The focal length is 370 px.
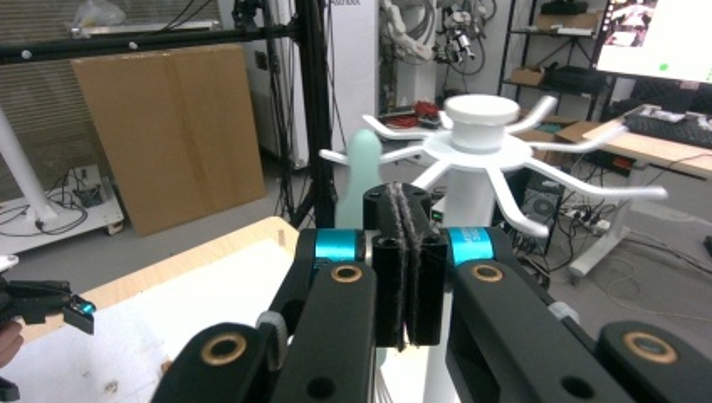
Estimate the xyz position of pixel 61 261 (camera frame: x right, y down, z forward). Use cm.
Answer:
(-144.0, 29.1, 176.6)

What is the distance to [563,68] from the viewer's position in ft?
9.09

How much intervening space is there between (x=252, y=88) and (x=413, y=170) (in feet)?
4.04

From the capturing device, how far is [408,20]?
2797 millimetres

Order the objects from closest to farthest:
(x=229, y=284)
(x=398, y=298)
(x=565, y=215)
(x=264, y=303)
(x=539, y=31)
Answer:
(x=398, y=298) → (x=264, y=303) → (x=229, y=284) → (x=565, y=215) → (x=539, y=31)

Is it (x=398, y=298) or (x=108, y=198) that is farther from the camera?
(x=108, y=198)

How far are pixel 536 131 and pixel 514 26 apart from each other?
3.653 ft

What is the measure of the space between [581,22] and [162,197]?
116.36 inches

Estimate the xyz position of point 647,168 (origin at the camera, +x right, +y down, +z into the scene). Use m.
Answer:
(1.220, -0.138, 1.513)

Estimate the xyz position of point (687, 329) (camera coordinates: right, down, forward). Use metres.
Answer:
(1.207, 0.467, 1.319)

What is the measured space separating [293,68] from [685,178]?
2.53 meters

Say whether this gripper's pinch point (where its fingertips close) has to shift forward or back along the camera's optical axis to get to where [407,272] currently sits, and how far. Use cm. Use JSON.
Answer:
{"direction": "back", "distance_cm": 2.7}

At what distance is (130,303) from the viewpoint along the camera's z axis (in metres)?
0.65

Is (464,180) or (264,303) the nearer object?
(464,180)

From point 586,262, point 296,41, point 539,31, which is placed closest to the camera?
point 296,41

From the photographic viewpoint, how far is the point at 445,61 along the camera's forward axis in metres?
2.84

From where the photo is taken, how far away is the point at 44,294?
42.0 cm

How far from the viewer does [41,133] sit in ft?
6.96

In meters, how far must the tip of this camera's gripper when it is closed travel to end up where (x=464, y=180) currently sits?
0.04

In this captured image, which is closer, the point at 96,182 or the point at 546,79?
the point at 96,182

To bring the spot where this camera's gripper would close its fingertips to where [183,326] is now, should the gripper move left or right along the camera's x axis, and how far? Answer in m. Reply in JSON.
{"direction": "left", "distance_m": 0.290}

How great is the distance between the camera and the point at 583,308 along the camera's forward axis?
1437 millimetres

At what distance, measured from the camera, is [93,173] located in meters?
2.17

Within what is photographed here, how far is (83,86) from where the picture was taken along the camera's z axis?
1.55 m

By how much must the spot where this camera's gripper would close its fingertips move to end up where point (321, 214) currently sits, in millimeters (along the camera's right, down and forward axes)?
(-168, 49, 1584)

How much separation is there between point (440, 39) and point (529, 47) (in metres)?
0.77

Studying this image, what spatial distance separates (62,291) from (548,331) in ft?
1.76
